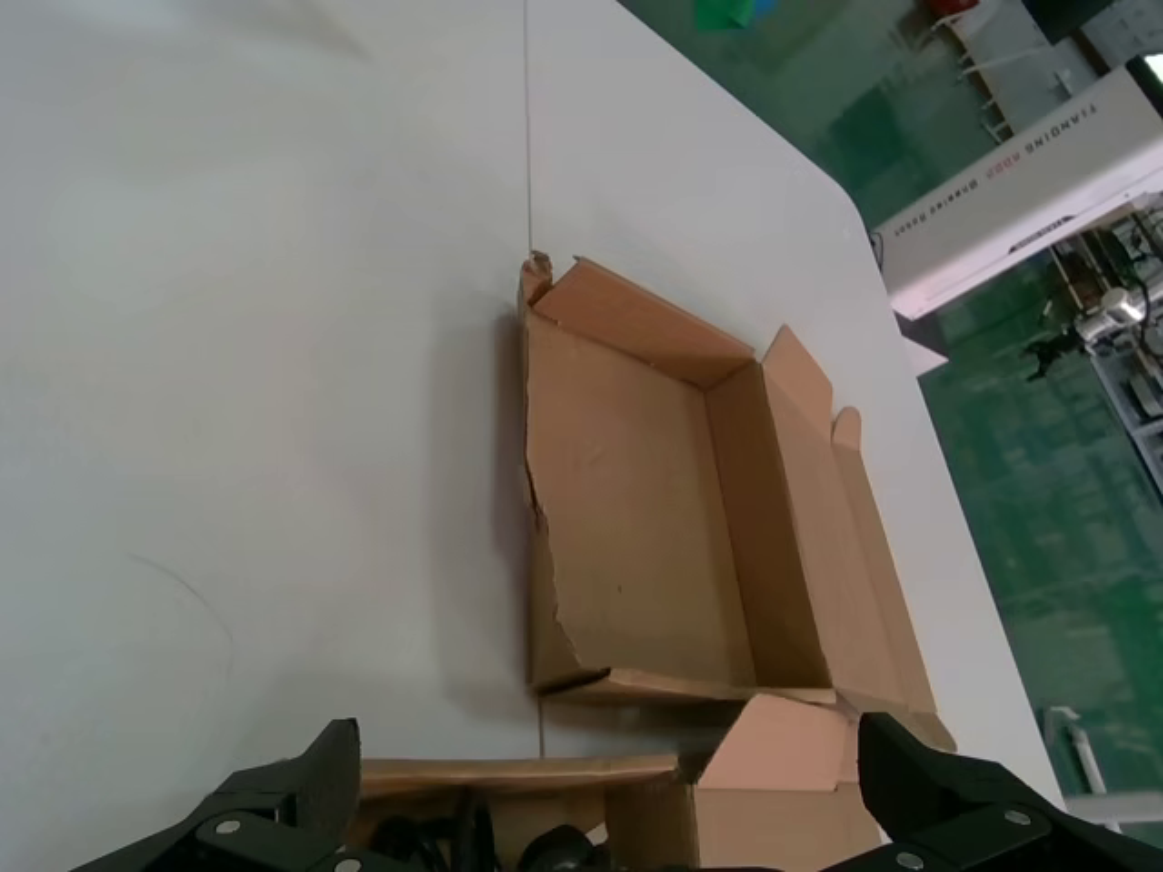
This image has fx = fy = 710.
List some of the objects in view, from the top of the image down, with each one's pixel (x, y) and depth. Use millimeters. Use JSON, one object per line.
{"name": "white machine", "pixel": [1102, 151], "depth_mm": 1691}
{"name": "white machine", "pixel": [1120, 309], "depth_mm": 2094}
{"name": "open brown cardboard box", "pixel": [707, 527], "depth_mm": 472}
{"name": "open brown cardboard box", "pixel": [778, 791], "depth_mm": 367}
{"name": "black cable", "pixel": [464, 842], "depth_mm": 242}

